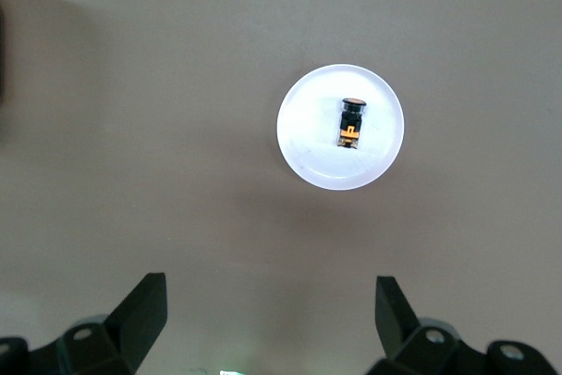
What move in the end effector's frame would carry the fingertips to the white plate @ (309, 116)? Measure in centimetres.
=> 3.1 cm right, 7.3 cm up and 38.4 cm forward
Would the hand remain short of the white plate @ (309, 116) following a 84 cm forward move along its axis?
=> nope
